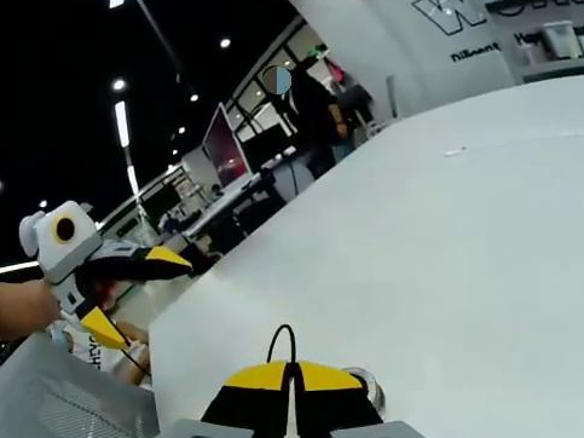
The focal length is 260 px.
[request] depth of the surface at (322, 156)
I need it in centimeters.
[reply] 214.0cm
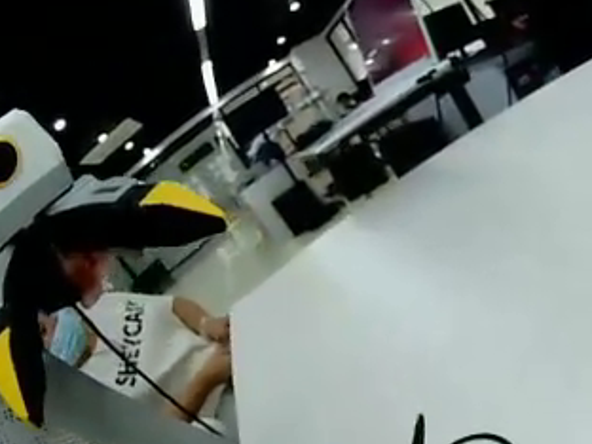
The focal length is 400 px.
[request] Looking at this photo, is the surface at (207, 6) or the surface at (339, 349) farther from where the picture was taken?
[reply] The surface at (207, 6)
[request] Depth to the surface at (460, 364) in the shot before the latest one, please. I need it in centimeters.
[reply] 10.9cm
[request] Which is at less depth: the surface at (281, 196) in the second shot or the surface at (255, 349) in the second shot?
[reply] The surface at (255, 349) in the second shot
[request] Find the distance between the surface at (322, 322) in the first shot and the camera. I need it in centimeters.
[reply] 21.9cm
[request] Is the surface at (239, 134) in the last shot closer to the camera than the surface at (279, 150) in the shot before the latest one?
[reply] No
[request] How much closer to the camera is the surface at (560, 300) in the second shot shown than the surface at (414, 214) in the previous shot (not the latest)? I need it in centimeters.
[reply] 12.3cm
